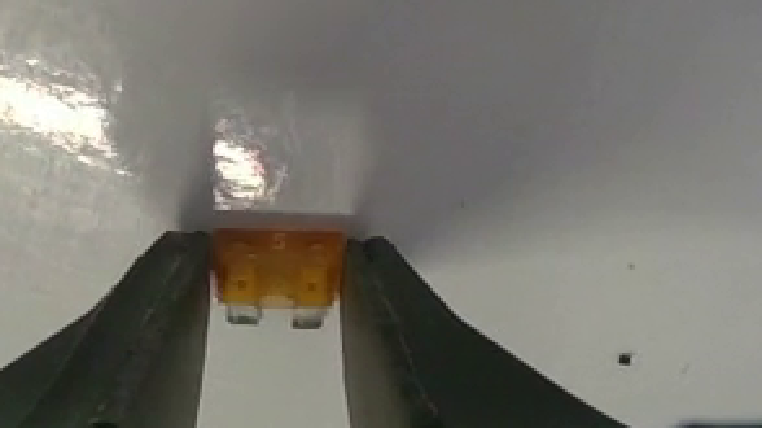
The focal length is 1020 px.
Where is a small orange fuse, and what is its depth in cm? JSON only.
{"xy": [270, 268], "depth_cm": 14.6}
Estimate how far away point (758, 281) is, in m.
0.156
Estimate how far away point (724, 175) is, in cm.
14.4
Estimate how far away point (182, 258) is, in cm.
12.8
